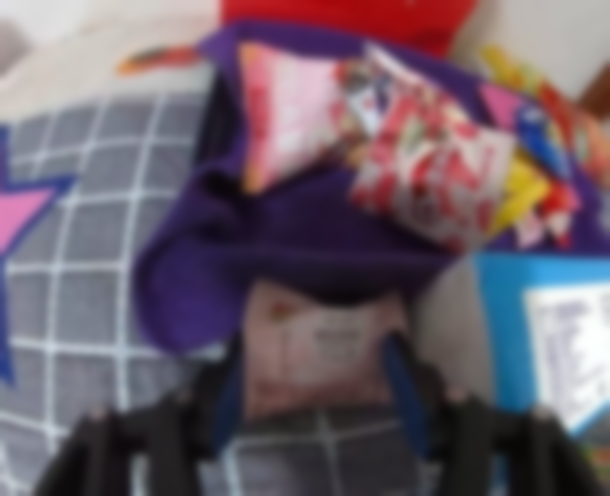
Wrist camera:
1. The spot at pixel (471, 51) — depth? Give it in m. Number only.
0.333
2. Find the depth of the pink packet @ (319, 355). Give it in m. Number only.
0.107
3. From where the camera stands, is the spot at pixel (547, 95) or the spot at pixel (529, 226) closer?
spot at pixel (529, 226)
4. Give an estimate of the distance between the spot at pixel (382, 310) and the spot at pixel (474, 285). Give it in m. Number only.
0.039
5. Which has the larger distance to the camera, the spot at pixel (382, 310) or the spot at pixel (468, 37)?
spot at pixel (468, 37)
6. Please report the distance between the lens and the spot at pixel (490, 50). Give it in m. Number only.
0.285
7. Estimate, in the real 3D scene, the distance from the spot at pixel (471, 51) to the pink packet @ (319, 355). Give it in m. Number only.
0.472
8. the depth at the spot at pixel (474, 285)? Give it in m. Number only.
0.091
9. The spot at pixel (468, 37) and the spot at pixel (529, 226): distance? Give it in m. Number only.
0.336
